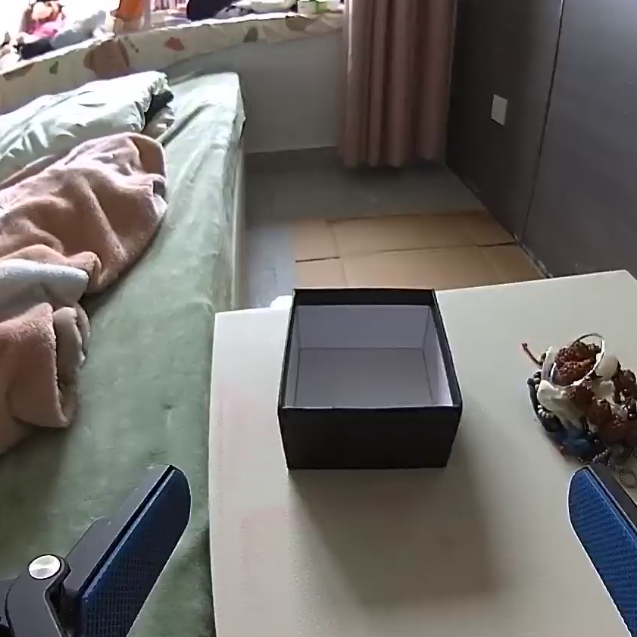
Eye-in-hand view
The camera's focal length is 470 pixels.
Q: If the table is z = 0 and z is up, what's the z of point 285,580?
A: ~0.0 in
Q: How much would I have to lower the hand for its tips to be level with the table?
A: ~5.5 in
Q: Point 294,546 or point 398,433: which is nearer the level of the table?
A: Point 294,546
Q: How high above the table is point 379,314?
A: ~1.4 in
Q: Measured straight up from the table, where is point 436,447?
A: ~0.8 in
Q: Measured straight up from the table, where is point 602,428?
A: ~0.7 in
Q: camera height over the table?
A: ~9.8 in
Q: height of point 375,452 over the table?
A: ~0.7 in
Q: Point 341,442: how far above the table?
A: ~1.1 in
